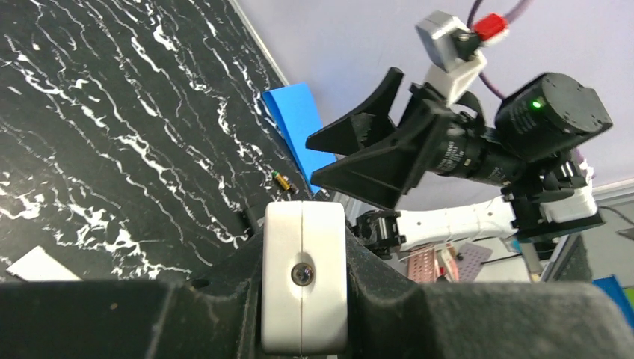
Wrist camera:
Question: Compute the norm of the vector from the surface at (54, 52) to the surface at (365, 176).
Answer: approximately 35.6 centimeters

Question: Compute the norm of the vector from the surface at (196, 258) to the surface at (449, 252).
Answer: approximately 93.2 centimeters

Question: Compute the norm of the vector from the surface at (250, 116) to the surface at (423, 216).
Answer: approximately 35.8 centimeters

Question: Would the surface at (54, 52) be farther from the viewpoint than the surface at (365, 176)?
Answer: yes

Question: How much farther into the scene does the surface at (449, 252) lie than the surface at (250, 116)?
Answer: approximately 50.6 centimeters

